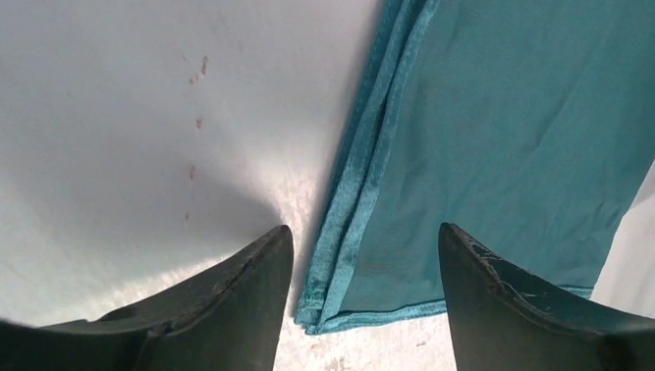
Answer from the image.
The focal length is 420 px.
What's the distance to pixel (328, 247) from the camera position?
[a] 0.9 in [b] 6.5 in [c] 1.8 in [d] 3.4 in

[b] 6.5 in

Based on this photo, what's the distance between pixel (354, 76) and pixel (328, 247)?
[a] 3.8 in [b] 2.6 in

[b] 2.6 in

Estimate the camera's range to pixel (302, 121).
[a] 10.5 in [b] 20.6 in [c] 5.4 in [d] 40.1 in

[c] 5.4 in

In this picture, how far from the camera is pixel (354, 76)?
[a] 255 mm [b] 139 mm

[b] 139 mm

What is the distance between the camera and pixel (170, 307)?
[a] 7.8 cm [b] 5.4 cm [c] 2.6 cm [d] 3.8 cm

[a] 7.8 cm

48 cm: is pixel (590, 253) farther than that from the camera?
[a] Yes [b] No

[b] No

